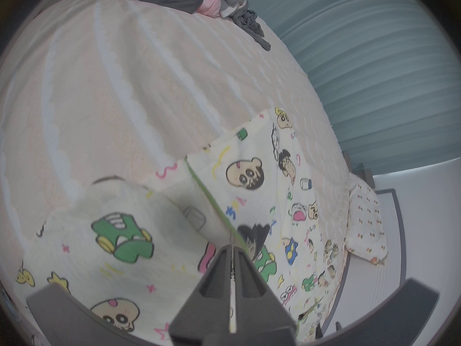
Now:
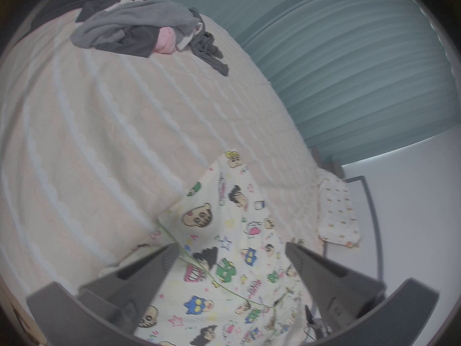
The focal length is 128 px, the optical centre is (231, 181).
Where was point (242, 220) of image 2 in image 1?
[288, 196]
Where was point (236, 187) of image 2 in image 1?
[284, 152]
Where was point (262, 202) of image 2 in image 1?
[309, 181]
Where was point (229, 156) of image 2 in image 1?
[278, 113]
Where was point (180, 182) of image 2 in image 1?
[217, 117]
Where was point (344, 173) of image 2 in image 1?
[374, 184]
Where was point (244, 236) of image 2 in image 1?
[288, 221]
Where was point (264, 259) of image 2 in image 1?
[304, 257]
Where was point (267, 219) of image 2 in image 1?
[311, 205]
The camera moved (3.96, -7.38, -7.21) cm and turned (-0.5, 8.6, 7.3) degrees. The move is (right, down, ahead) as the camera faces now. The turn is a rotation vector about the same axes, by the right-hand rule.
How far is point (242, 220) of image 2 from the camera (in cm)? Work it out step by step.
Same point in image 1: (288, 196)
Lens distortion: small
Corrected for the turn = (288, 196) rotated by (0.5, -8.6, -7.3) degrees = (268, 188)
Parallax in y = 188 - 220 = -32 px
Pixels from centre = 188 - 181 = 7 px
Depth = (focal length × move down - pixels from centre × move ahead) / parallax = (128 × (-7.38) - 7 × (-7.21)) / (-32) = (-944.64 - (-50.47)) / (-32) = -894.17 / (-32) = 27.9 cm
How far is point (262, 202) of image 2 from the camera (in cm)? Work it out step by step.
Same point in image 1: (309, 181)
Lens distortion: too large to triangulate
Depth by eye ≈ 33.8 cm
